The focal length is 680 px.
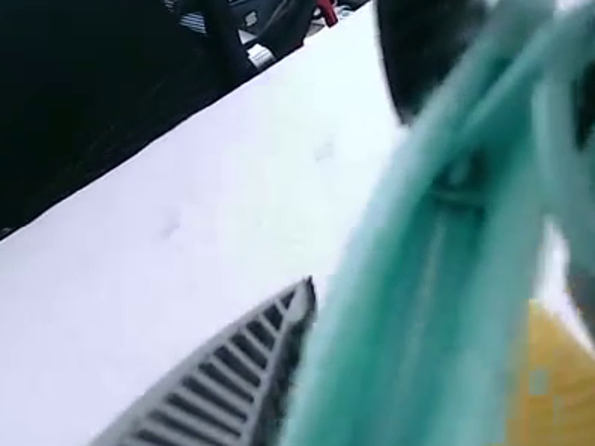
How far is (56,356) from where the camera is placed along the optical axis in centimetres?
38.3

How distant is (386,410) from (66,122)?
637mm

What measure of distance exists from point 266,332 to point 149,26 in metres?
0.627

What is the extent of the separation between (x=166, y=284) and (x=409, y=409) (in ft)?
1.023

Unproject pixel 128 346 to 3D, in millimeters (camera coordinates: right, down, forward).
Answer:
(-87, 63, 367)

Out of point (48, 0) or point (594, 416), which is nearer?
point (594, 416)

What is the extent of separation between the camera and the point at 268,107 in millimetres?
503

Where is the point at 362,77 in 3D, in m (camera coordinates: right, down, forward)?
(0.047, -0.106, 0.485)

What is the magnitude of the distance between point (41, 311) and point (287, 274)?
157 mm

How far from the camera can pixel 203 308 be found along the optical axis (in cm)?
36.4

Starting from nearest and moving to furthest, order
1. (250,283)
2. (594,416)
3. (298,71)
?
1. (594,416)
2. (250,283)
3. (298,71)

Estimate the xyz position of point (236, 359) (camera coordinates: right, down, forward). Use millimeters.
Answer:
(-9, 21, 108)

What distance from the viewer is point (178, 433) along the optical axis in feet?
0.310

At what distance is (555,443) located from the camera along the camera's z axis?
0.286ft

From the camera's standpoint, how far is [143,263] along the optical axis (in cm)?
41.6

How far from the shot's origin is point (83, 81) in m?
0.664

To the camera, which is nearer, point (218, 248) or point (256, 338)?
point (256, 338)

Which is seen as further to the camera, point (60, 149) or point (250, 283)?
point (60, 149)

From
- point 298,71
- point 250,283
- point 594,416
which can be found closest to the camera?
point 594,416

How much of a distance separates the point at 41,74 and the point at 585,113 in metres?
0.623

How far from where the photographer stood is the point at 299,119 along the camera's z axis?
474mm

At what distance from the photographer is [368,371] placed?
0.094 m
